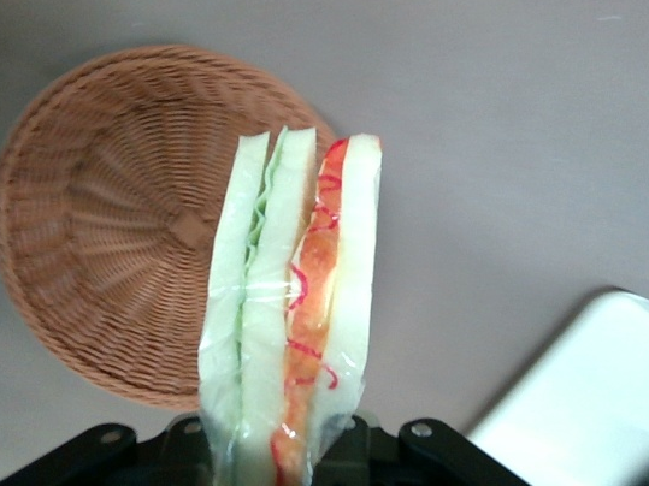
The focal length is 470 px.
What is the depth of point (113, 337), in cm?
38.8
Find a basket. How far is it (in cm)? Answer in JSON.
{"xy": [116, 161], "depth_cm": 37.8}
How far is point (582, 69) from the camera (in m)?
0.383
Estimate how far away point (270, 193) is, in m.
0.130
